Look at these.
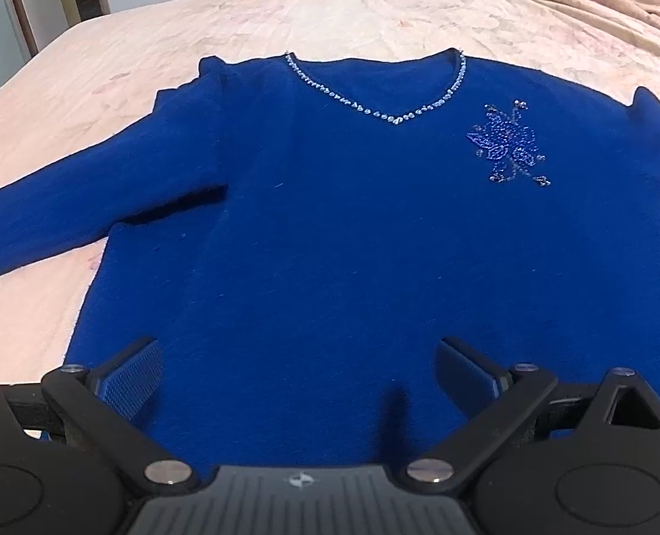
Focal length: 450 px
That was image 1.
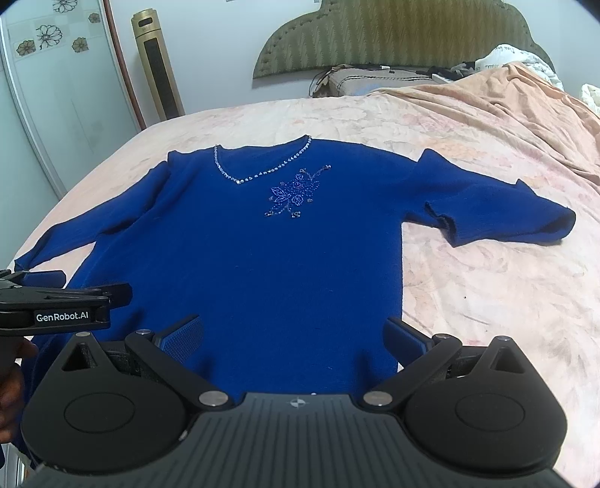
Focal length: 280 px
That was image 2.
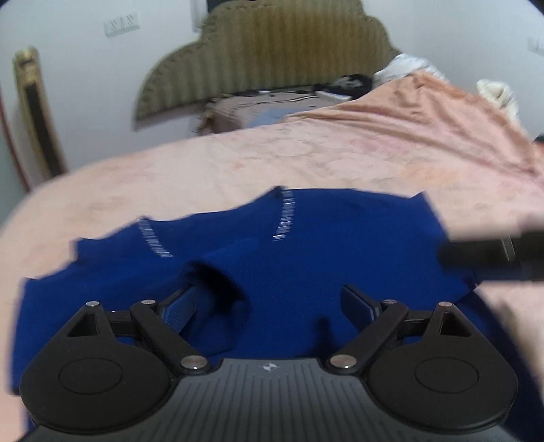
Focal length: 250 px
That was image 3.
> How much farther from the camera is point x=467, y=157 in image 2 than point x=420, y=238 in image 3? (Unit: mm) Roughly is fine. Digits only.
129
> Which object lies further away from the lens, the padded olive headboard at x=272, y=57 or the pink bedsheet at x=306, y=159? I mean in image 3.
padded olive headboard
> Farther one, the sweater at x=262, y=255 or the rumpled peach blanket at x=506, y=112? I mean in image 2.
rumpled peach blanket
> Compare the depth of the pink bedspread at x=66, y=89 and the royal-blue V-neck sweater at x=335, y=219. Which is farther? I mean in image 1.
pink bedspread
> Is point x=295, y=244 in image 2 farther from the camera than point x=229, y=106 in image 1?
no
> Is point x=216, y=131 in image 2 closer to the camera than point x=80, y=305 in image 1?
no
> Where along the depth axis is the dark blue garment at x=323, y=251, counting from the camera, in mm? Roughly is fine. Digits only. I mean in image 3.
231
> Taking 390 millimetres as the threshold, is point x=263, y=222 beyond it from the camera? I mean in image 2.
no
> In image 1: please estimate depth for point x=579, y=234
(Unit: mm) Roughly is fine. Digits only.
234
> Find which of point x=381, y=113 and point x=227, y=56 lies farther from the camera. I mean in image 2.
point x=227, y=56
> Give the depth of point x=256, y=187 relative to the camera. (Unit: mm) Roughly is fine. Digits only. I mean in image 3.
347
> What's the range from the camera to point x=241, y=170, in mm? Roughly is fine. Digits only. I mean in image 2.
408
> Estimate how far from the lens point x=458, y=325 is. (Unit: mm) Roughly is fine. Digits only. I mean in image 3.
72
